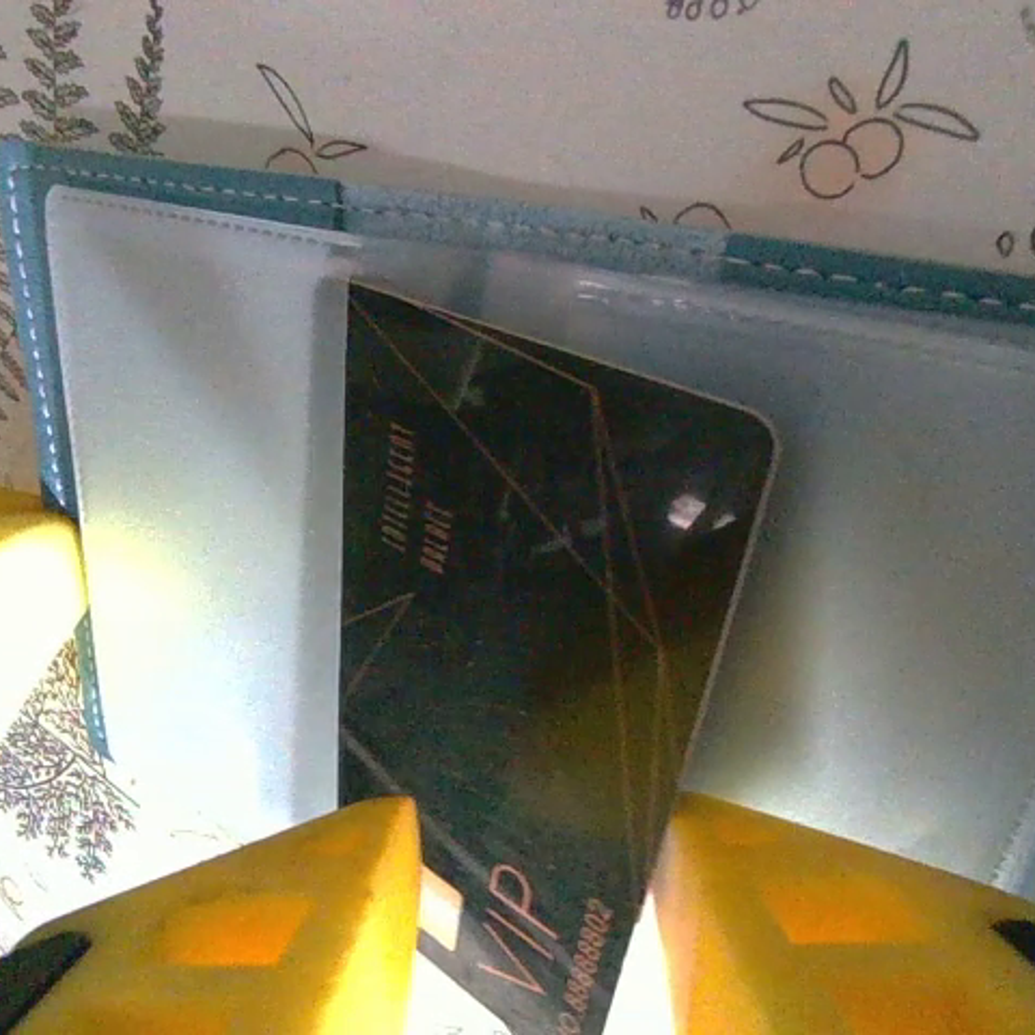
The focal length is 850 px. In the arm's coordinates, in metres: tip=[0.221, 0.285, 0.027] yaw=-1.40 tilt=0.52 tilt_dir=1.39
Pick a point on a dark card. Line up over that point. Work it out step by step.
Dark card: at (531, 734)
Going straight down, the gripper lands at: (543, 829)
Offset right in the picture ≈ -0.002 m
Offset up in the picture ≈ 0.013 m
Picture right, in the arm's axes = (cos(yaw), sin(yaw)) = (cos(-1.40), sin(-1.40)) = (0.170, -0.985)
Picture up, in the arm's axes = (-sin(yaw), cos(yaw)) = (0.985, 0.170)
Move = offset right * picture right + offset up * picture up = -0.002 * (0.170, -0.985) + 0.013 * (0.985, 0.170) = (0.012, 0.004) m
Target = tip + move = (0.221, 0.285) + (0.012, 0.004) = (0.233, 0.289) m
Distance to move = sqrt(0.012^2 + 0.004^2) = 0.013 m
Lined up to begin with (within 0.02 m)? 0.013 < 0.02, so yes
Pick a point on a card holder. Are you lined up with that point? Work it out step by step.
Card holder: at (951, 294)
Going straight down, the gripper lands at: (543, 829)
Offset right in the picture ≈ 0.034 m
Offset up in the picture ≈ 0.058 m
Picture right, in the arm's axes = (cos(yaw), sin(yaw)) = (cos(-1.40), sin(-1.40)) = (0.170, -0.985)
Picture up, in the arm's axes = (-sin(yaw), cos(yaw)) = (0.985, 0.170)
Move = offset right * picture right + offset up * picture up = 0.034 * (0.170, -0.985) + 0.058 * (0.985, 0.170) = (0.063, -0.024) m
Target = tip + move = (0.221, 0.285) + (0.063, -0.024) = (0.284, 0.261) m
Distance to move = sqrt(0.063^2 + (-0.024)^2) = 0.067 m
Lined up (within 0.02 m)? 0.067 >= 0.02, so no
